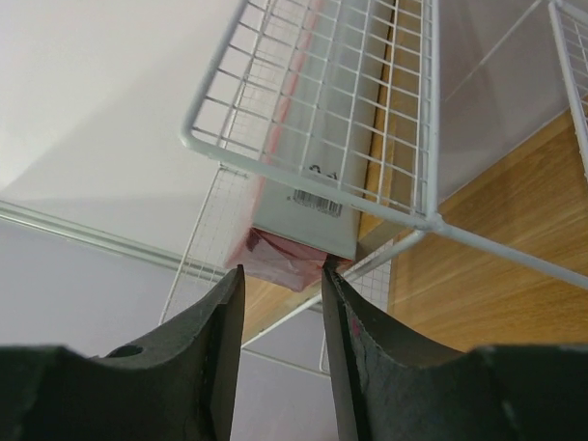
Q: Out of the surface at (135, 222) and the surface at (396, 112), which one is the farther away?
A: the surface at (135, 222)
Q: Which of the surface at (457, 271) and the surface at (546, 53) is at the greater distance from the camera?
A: the surface at (457, 271)
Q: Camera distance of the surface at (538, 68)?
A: 286 mm
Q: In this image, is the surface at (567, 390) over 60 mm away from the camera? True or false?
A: false
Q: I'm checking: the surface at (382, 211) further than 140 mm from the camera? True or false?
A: false
